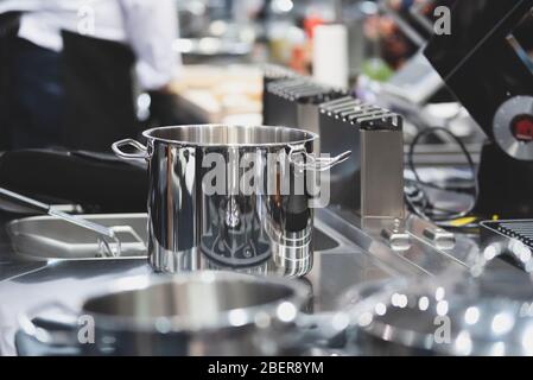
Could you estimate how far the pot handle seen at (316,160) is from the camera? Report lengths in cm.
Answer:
I'd estimate 226.8 cm.
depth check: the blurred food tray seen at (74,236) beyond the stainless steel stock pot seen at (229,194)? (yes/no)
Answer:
Yes.
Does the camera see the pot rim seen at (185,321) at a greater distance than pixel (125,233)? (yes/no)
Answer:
No.
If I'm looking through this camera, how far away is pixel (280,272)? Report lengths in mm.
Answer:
It's about 2243 mm away.
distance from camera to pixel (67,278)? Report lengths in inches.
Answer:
I'd estimate 93.2 in.
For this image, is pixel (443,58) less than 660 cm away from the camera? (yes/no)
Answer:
Yes.
